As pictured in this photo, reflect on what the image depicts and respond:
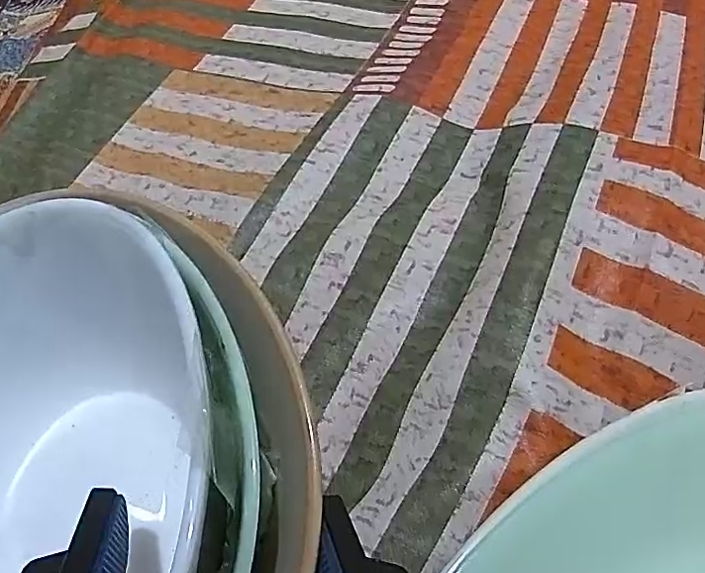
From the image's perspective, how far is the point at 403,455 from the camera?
0.150m

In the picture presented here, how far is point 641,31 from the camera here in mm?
225

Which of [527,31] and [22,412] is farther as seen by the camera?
[527,31]

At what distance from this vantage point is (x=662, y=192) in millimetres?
166

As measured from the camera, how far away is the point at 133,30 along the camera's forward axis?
0.278 metres

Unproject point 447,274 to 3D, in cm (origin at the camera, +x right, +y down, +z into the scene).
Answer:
(2.7, -0.4, 17.5)

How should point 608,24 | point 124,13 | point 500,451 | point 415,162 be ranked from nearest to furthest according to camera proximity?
point 500,451
point 415,162
point 608,24
point 124,13

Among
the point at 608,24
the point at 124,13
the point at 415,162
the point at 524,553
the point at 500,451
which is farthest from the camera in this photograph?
the point at 124,13

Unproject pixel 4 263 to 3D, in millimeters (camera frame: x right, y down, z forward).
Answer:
(-90, -8, 142)

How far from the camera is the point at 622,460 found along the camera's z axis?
12.1 cm

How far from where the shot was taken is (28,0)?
0.631m

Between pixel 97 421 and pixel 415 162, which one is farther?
pixel 415 162

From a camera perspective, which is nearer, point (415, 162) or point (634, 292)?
point (634, 292)

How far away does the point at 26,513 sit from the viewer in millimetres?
144

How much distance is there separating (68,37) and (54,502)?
29.3cm

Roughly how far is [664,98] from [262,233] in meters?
0.152

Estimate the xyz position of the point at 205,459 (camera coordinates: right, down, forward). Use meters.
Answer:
(-0.023, 0.027, 0.091)

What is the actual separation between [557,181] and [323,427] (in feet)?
0.328

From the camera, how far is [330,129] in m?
0.221

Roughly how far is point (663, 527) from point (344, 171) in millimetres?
147

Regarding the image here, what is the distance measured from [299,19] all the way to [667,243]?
19.0 centimetres

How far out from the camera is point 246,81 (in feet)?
0.811

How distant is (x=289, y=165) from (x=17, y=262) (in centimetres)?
10.2
